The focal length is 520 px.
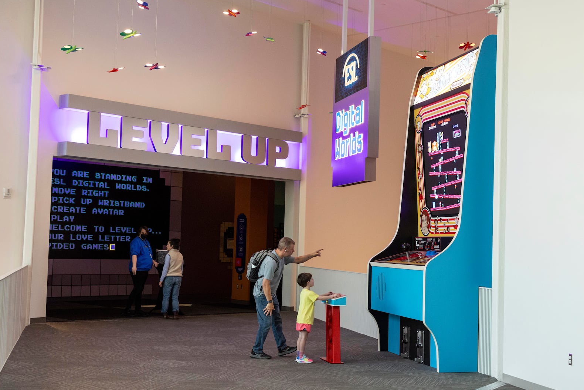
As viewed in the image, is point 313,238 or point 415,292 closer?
point 415,292

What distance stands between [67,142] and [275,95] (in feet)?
11.5

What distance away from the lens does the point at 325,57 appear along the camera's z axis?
9.46 metres

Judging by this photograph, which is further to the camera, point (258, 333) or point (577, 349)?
point (258, 333)

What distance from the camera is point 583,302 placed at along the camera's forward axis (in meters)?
3.94

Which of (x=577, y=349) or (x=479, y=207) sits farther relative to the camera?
(x=479, y=207)

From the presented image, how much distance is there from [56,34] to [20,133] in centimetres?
151

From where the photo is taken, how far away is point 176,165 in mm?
7931

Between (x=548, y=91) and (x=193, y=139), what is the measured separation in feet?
17.3

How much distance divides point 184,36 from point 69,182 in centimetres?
370

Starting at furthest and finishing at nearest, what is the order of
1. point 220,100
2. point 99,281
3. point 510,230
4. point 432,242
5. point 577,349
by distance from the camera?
point 99,281, point 220,100, point 432,242, point 510,230, point 577,349

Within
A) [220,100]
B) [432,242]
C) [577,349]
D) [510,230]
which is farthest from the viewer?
[220,100]

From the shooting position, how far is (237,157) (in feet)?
28.1

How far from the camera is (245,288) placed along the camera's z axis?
10427 millimetres

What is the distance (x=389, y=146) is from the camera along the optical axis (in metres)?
10.2

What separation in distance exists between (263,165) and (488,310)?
4716 millimetres

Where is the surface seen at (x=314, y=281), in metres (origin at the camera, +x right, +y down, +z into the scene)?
(0.36, 1.36, 8.24)

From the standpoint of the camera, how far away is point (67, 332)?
6.42m

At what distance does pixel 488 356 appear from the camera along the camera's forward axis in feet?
15.9

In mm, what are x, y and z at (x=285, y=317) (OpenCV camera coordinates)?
(-107, 1911, 8223)

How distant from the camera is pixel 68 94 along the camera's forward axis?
721cm

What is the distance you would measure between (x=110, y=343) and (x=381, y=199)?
5.87 m

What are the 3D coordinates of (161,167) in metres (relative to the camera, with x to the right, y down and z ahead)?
(-1.95, -0.42, 7.87)
